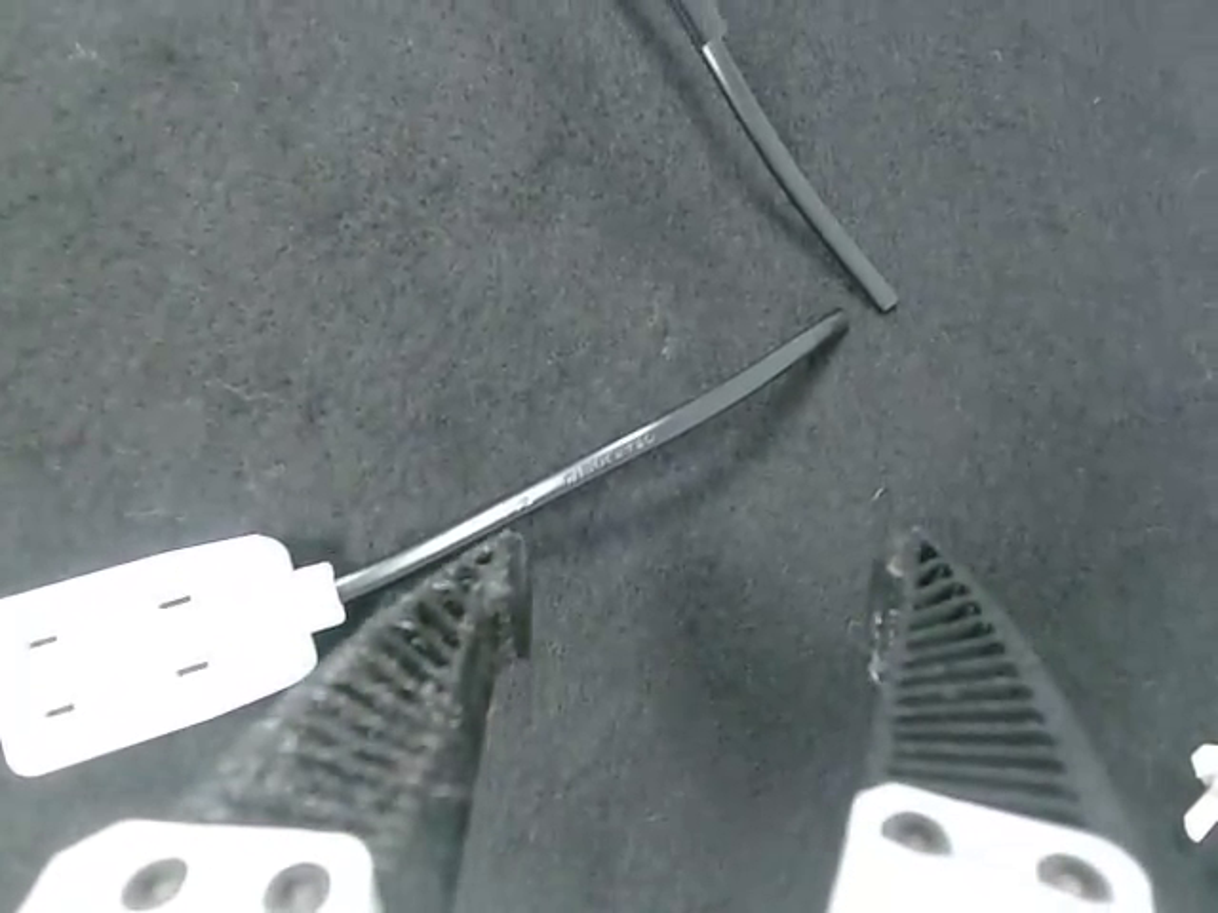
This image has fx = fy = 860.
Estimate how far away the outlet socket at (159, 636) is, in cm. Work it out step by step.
Actual size ≈ 3.0 cm
Opposite edges: (138, 561), (186, 728)
Size in pixels = √((186 - 138)² + (728 - 561)²) = 174 px
Depth = focal length · actual size / size in pixels = 860 · 3.0 / 174 = 14.8 cm
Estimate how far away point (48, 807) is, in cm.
16.0
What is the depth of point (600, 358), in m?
0.187
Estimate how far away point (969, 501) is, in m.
0.191
